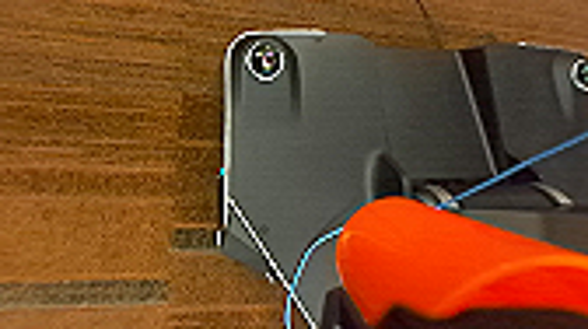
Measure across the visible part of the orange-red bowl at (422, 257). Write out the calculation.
Actual span ≈ 9.3 cm
Edge pixels: (337, 262), (568, 251)
Span in the image = √((568 - 337)² + (262 - 251)²) = 231 px
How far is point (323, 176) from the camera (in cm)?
42.8
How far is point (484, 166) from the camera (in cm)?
51.2
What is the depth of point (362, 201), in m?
0.426
